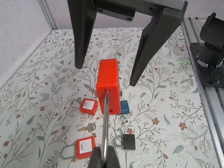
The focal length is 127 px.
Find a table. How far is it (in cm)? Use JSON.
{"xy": [168, 125], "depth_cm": 32.5}
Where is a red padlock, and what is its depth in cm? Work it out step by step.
Location: (108, 86)
Edge pixels: (95, 87), (119, 86)
Size in the image = √((119 − 95)² + (87 − 86)²) = 24 px
Real size ≈ 2.1 cm
Distance = focal length × real size ÷ size in the image = 127 × 2.1 ÷ 24 = 11.1 cm
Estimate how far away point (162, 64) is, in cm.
46.2
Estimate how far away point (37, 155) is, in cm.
33.2
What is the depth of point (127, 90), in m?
0.417
